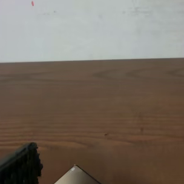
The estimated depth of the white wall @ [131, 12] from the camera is 54.0 cm.
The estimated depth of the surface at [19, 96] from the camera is 47.9 cm.
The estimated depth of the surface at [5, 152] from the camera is 33.8 cm.
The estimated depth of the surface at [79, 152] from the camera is 31.7 cm.
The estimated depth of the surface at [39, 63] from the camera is 62.8 cm.
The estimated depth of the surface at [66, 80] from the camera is 52.3 cm.
